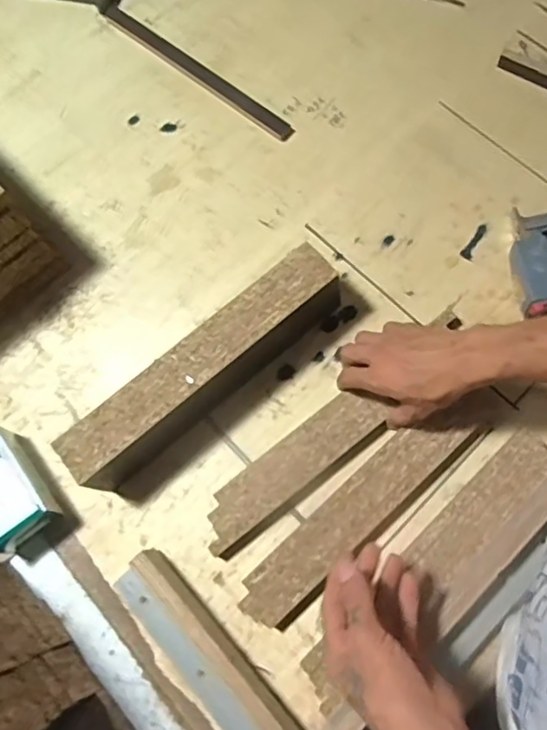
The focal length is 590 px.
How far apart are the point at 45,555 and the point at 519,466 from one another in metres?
0.48

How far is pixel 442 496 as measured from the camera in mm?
586

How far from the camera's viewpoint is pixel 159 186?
709 mm

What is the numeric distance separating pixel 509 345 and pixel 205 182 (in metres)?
0.42

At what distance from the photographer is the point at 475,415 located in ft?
1.96

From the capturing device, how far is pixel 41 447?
25.25 inches

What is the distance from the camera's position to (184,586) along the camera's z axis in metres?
0.59

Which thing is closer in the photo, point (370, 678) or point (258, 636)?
point (370, 678)

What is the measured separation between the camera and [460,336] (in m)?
0.51

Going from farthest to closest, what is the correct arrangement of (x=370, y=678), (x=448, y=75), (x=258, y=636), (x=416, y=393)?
(x=448, y=75), (x=258, y=636), (x=416, y=393), (x=370, y=678)

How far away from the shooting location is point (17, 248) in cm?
62.5

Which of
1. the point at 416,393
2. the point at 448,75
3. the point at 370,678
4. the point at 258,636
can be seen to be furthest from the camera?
the point at 448,75

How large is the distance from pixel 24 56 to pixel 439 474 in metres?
0.75

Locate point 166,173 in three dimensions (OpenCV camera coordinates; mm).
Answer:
(-130, -235, 714)

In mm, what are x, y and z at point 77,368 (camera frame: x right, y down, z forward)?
(-214, 3, 661)

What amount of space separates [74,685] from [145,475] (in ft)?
0.62

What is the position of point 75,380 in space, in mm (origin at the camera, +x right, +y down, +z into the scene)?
(-214, 15, 657)

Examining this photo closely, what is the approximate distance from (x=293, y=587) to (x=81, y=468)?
22.4 centimetres

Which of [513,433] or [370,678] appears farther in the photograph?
[513,433]

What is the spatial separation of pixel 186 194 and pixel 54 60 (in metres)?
0.28

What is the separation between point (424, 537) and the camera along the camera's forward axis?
1.824 feet

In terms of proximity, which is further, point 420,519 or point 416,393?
point 420,519

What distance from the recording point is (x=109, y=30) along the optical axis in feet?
2.54
